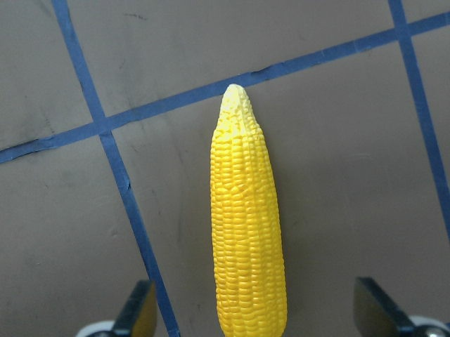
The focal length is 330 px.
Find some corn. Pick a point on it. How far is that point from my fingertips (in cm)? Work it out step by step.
Where the fingertips would meet: at (252, 286), depth ≈ 16.0 cm
Corn: at (247, 252), depth ≈ 21.4 cm
Forward = object depth − fingertip depth = 21.4 − 16.0 = 5.4 cm
Right of the fingertips ≈ 0.1 cm
Down from the fingertips ≈ -0.3 cm
Straight-line distance = √(forward² + right² + down²) = √(5.4² + 0.1² + (-0.3)²) = 5.4 cm
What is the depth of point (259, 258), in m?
0.214
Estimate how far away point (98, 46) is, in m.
0.245
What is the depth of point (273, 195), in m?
0.225
